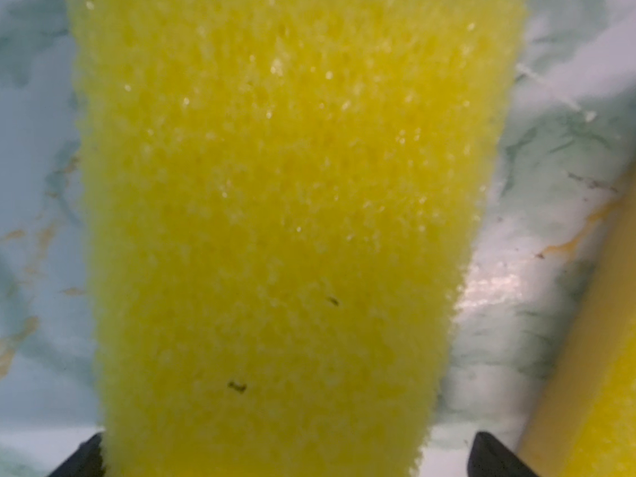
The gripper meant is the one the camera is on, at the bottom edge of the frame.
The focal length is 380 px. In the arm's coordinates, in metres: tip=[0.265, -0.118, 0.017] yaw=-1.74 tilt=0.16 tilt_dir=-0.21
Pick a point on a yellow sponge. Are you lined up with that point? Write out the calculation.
Yellow sponge: at (293, 90)
Where the gripper would land: (285, 416)
Offset right in the image ≈ 0.001 m
Offset up in the image ≈ 0.079 m
Image right, in the arm's axes = (cos(yaw), sin(yaw)) = (cos(-1.74), sin(-1.74)) = (-0.168, -0.986)
Image up, in the arm's axes = (-sin(yaw), cos(yaw)) = (0.986, -0.168)
Move = offset right × image right + offset up × image up = 0.001 × (-0.168, -0.986) + 0.079 × (0.986, -0.168) = (0.078, -0.014) m
Goal = tip + move = (0.265, -0.118) + (0.078, -0.014) = (0.343, -0.132) m
Length of the move = √(0.078² + (-0.014)²) = 0.079 m
Lined up (within 0.02 m)? 0.079 ≥ 0.02, so no
